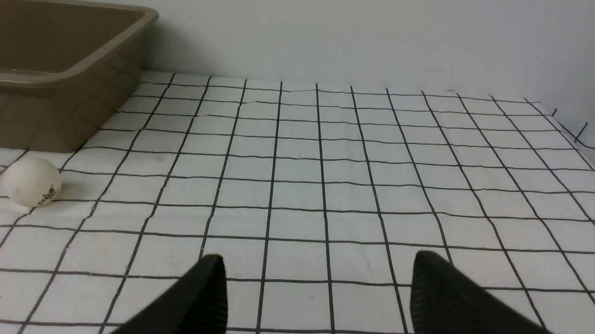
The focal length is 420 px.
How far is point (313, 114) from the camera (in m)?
0.501
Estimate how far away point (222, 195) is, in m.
0.368
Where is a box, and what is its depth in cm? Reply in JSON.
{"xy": [69, 107], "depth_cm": 35.9}
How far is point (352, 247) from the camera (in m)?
0.333
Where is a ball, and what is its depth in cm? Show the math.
Pixel: (31, 182)
Opposite edges: (14, 162), (46, 204)
Apparent size = sqrt((46 - 14)^2 + (204 - 162)^2) = 53 px
True size ≈ 3.8 cm
Depth = focal length * true size / apparent size = 420 * 3.8 / 53 = 30.1 cm
